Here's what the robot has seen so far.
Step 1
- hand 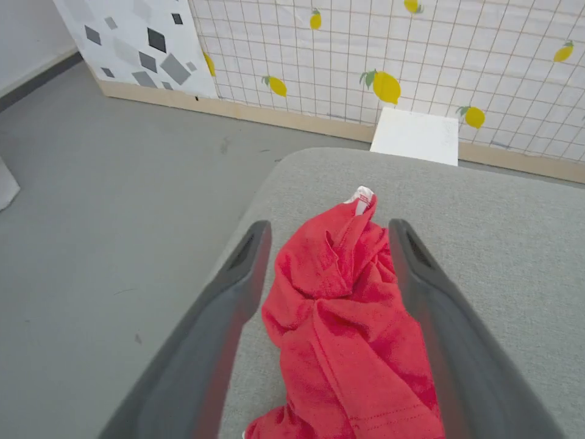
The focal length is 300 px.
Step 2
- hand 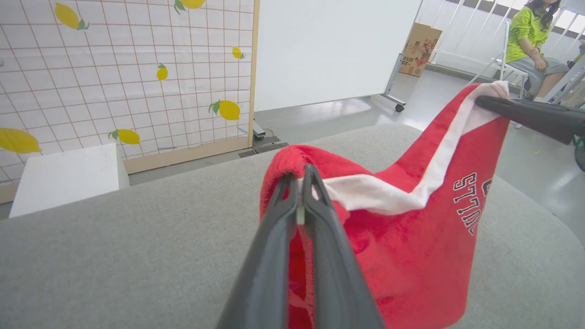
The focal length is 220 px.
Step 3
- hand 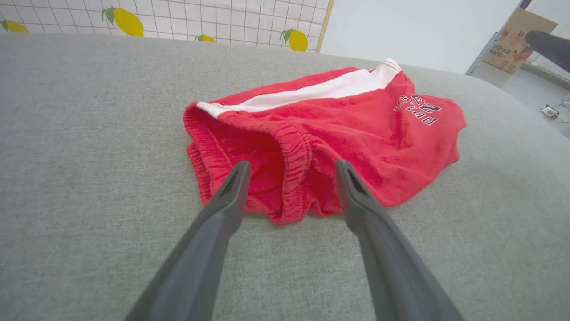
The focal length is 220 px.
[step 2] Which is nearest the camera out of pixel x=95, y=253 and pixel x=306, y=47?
pixel x=95, y=253
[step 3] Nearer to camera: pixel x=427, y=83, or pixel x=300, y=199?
pixel x=300, y=199
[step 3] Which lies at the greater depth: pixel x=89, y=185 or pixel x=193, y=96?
pixel x=193, y=96
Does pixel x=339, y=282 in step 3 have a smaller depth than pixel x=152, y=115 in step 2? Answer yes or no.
yes
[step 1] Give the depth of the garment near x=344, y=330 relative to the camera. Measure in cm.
19.9
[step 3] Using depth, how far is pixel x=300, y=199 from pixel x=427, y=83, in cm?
37.6
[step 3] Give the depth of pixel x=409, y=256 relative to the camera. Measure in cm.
6.0
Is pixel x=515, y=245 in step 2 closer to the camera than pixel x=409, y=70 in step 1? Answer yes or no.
yes
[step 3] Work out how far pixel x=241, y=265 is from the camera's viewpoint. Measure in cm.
13.0
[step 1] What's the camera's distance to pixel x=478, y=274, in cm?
28.4
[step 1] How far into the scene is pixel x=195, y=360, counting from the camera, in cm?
6.5
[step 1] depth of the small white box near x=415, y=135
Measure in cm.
76.2
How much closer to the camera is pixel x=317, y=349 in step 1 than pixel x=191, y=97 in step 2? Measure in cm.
53.0
